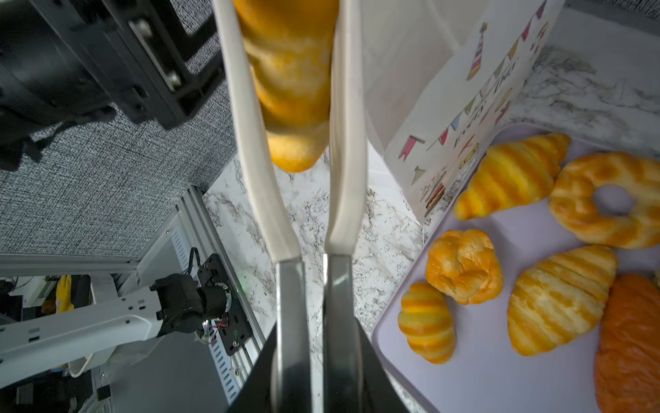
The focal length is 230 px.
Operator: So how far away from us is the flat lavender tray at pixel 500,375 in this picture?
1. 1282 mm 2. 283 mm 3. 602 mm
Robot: 2. 283 mm
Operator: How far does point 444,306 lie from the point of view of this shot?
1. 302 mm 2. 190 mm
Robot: 1. 302 mm
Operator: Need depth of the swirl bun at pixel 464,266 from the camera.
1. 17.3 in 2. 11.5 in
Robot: 2. 11.5 in
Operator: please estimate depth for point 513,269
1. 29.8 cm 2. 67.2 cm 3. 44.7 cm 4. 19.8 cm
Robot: 1. 29.8 cm
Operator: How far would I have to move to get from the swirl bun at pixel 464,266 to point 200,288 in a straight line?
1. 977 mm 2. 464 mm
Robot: 2. 464 mm
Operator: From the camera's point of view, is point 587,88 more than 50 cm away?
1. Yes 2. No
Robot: 2. No
